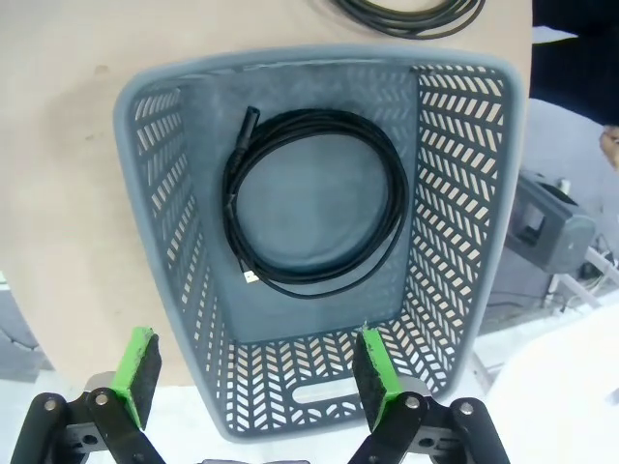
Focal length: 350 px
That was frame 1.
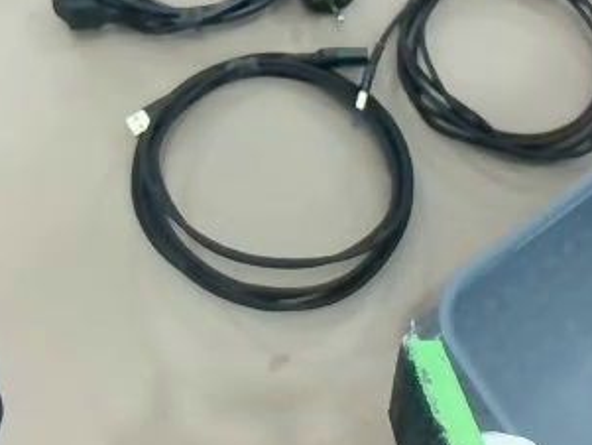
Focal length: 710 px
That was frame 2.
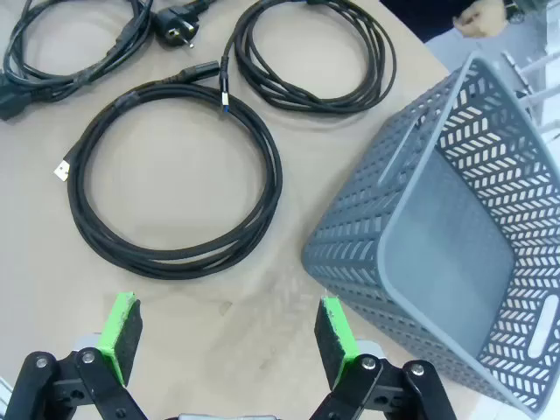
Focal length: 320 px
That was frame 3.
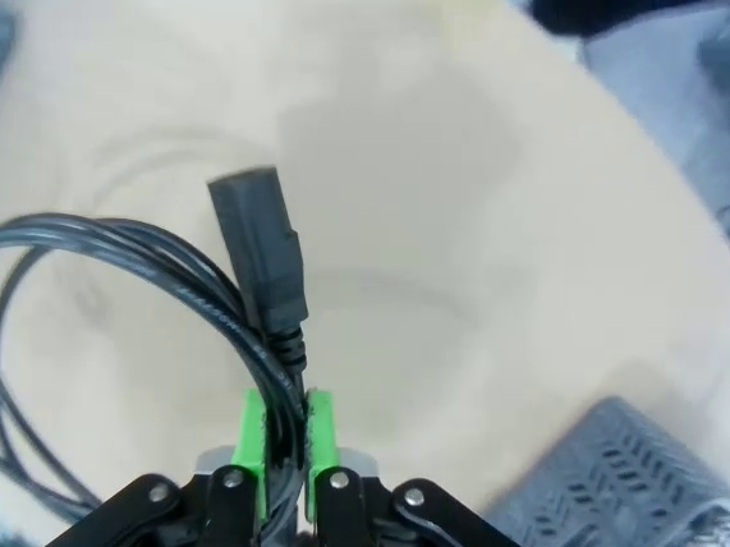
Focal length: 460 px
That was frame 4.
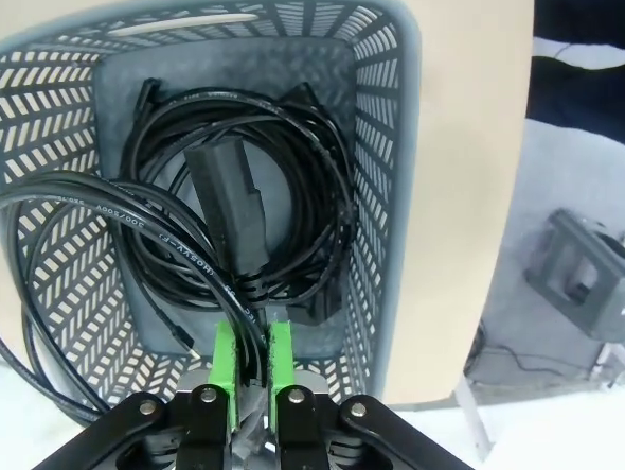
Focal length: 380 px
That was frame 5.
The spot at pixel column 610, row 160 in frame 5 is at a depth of 1110 mm.
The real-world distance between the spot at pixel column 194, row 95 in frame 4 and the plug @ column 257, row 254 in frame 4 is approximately 152 mm.
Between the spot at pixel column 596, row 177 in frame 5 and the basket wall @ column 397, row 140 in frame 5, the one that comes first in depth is the basket wall @ column 397, row 140 in frame 5.
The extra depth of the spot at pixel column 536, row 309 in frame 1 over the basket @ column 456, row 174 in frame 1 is 1541 mm.
